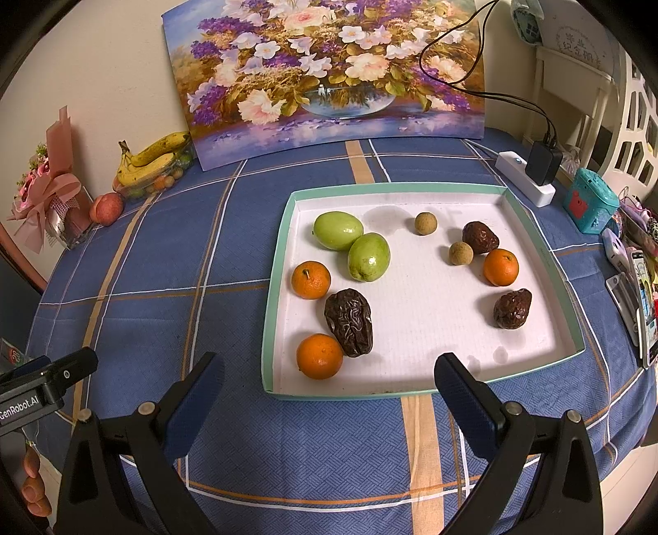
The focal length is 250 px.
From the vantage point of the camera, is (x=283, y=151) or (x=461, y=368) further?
(x=283, y=151)

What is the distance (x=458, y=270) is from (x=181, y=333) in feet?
0.989

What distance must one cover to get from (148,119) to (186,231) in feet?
1.213

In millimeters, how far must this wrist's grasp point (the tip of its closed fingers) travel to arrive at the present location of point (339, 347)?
60

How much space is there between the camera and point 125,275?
306 mm

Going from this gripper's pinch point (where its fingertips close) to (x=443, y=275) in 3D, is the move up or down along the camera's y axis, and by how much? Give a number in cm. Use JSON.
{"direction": "up", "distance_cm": 4.4}

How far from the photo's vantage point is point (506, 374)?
0.170 metres

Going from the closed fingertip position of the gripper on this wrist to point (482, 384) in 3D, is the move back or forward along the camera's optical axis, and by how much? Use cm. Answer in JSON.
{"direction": "back", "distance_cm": 5.7}

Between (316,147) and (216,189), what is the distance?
7.67 inches

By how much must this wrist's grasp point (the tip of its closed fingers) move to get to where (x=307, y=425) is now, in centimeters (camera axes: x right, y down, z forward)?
(-1.7, 7.6, 4.8)

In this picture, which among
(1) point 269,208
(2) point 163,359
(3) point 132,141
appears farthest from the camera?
(3) point 132,141

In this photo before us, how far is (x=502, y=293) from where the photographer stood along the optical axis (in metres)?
0.212

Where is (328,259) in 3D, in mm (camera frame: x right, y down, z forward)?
(1, -25, 263)

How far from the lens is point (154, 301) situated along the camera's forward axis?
269 mm

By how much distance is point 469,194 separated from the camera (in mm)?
276

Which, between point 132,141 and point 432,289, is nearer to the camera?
point 432,289

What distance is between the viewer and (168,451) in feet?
0.169

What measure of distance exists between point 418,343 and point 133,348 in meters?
0.316

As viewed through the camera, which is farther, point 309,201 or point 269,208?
point 269,208

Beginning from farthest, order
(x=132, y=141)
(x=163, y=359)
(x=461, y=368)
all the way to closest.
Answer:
(x=132, y=141) → (x=163, y=359) → (x=461, y=368)

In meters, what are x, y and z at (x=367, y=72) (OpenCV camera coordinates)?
(0.069, -0.365, 0.321)

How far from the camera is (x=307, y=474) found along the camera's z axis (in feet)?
0.504

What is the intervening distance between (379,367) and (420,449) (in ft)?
0.254

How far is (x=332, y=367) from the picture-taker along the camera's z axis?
179 mm

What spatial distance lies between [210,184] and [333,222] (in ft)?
0.942

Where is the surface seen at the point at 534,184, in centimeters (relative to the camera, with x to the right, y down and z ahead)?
(31.8, -15.1, 26.9)

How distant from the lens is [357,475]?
5.87 inches
